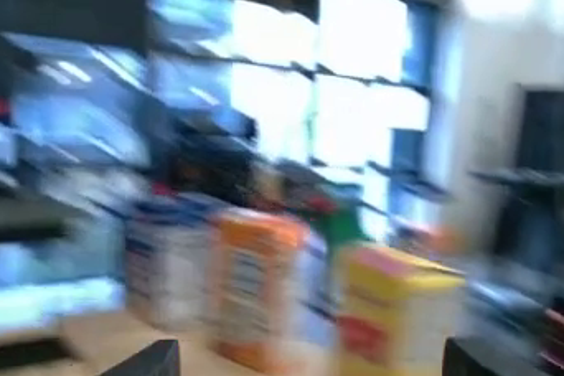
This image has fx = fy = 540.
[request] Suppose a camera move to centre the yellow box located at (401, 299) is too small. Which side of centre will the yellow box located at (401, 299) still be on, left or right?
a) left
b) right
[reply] b
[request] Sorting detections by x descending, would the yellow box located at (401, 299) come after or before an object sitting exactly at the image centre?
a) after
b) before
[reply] b
